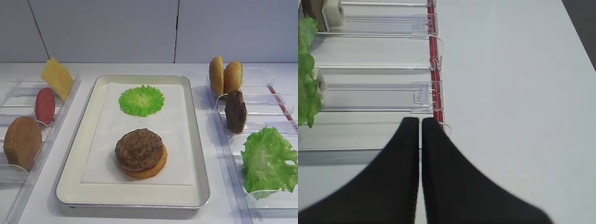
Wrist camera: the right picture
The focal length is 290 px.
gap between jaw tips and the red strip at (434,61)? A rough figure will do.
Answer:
26 cm in a straight line.
